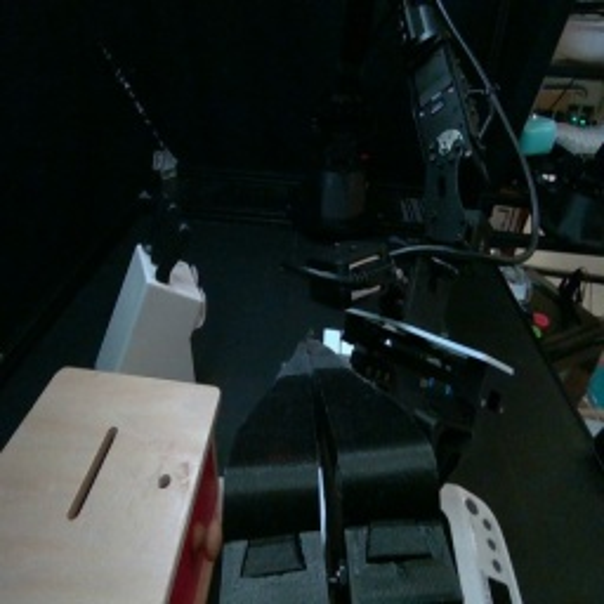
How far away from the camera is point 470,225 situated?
32.7cm

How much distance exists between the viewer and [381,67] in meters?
0.82

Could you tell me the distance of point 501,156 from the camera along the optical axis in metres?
0.85
